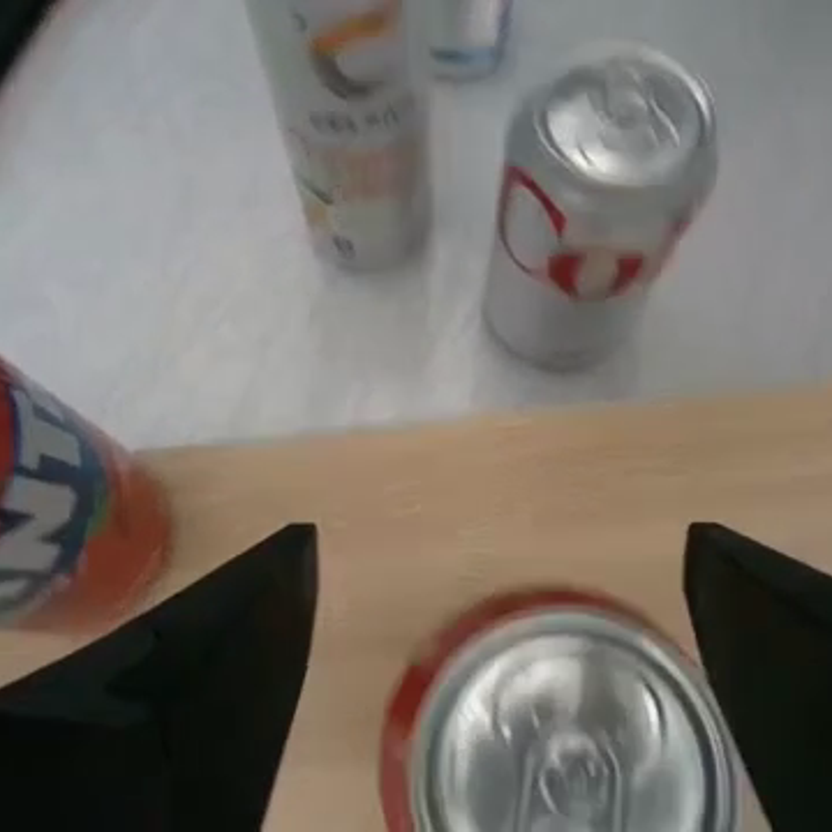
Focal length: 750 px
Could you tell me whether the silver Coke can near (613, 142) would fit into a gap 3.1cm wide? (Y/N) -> N
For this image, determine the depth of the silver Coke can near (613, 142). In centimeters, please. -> 21.7cm
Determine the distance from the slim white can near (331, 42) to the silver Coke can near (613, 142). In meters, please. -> 0.087m
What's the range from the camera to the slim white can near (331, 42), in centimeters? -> 21.5cm
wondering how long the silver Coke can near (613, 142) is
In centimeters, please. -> 12.4cm
